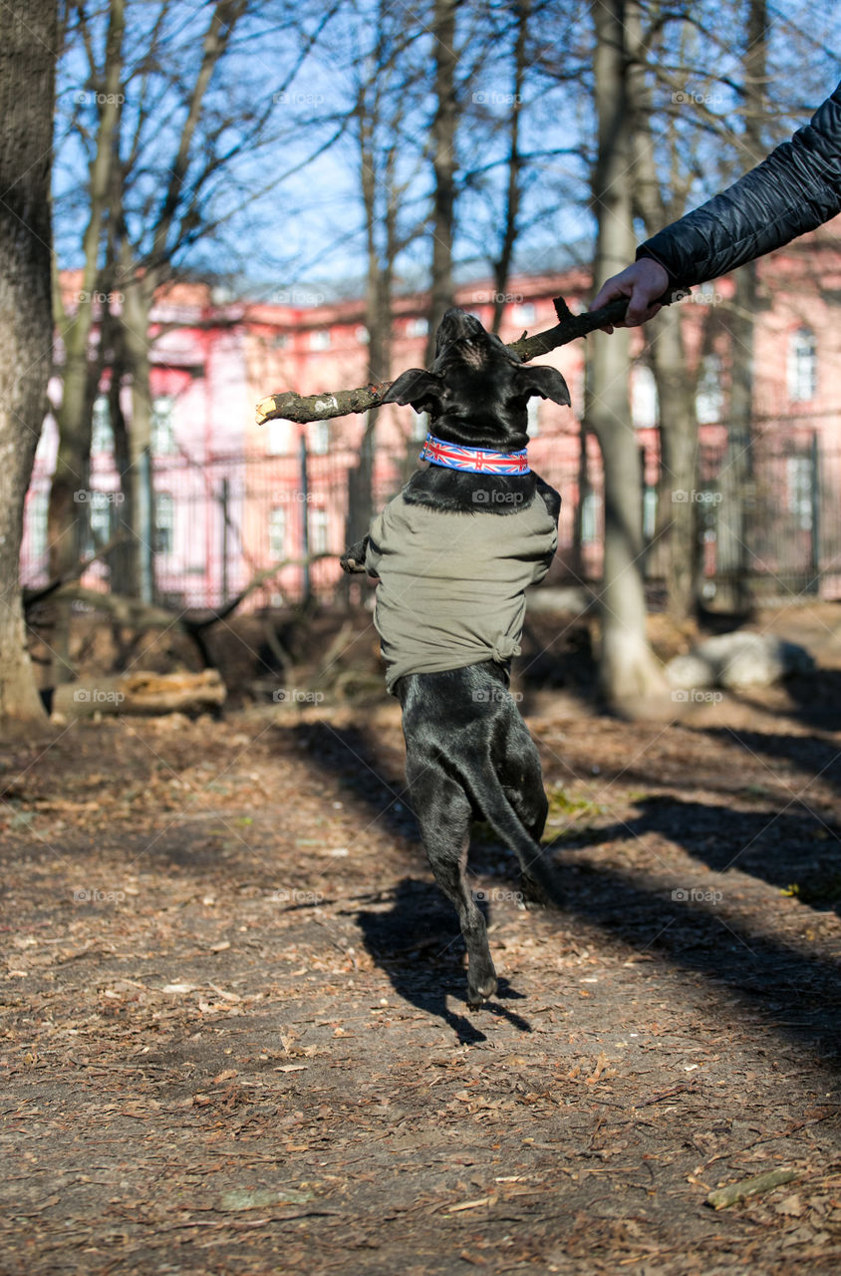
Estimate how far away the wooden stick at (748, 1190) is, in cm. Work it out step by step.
Opposite edges: (706, 1204), (794, 1169)
Physical size ≈ 20.1 cm
Apparent size = √((794 − 706)² + (1204 − 1169)²) = 95 px
Focal length ≈ 1190 px
Distance from the camera = focal length × physical size ÷ apparent size = 1190 × 20.1 ÷ 95 = 251.8 cm
